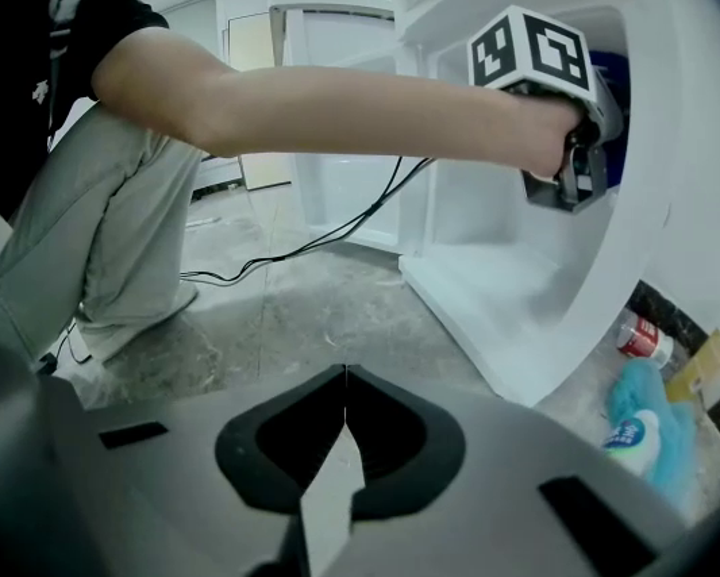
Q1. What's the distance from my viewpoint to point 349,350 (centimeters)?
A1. 27.9 centimeters

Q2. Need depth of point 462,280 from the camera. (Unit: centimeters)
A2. 29.5 centimeters

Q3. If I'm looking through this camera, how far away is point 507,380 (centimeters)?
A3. 18.1 centimeters

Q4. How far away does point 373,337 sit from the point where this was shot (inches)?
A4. 11.6 inches

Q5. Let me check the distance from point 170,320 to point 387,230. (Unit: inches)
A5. 18.8 inches

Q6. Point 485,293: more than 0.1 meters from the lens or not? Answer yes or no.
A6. yes

